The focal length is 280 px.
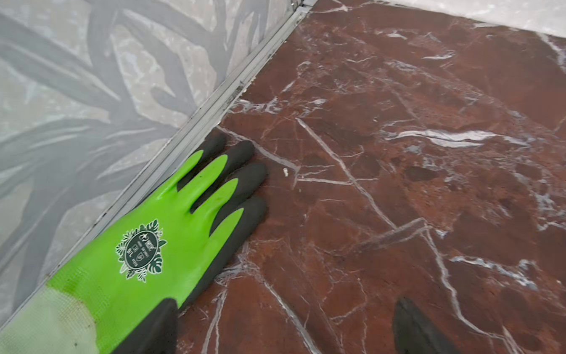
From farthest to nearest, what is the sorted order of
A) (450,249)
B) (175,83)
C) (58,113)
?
(175,83) > (58,113) > (450,249)

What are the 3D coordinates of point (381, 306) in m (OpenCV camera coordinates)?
(0.070, 0.085, 0.209)

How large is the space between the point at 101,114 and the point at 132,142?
0.159ft

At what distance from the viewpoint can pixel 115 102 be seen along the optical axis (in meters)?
0.29

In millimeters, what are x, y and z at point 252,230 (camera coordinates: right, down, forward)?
(-26, 42, 246)

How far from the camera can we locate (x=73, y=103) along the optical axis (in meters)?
0.26

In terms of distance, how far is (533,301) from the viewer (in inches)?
7.86

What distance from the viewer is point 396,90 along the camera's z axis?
303mm

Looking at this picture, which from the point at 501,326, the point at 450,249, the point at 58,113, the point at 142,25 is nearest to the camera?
the point at 501,326

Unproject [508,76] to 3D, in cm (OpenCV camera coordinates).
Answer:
(24.2, -10.2, 29.4)

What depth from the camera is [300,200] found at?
255 mm

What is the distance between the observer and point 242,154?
26.2cm

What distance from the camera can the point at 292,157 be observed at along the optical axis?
0.909ft

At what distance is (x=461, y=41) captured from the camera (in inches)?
12.86

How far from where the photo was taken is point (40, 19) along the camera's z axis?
8.33 inches

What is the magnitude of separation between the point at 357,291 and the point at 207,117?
26.0cm

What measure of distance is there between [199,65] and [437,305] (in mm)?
347

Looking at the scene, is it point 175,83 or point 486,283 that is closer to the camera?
point 486,283

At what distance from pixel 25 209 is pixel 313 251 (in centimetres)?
26.1

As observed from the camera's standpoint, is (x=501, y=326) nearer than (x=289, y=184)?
Yes

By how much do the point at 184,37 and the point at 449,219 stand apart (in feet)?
1.08

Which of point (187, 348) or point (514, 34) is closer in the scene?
point (187, 348)

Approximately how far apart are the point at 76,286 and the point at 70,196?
104 millimetres
